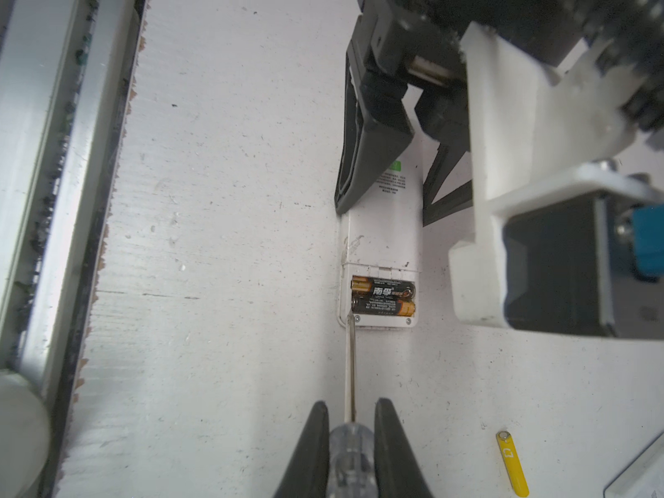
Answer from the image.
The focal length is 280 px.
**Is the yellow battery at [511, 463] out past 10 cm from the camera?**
yes

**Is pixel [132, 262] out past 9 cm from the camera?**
yes

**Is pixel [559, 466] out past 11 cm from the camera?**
yes

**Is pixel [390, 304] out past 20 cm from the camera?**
no

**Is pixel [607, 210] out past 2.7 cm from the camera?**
yes

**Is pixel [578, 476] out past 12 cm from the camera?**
yes

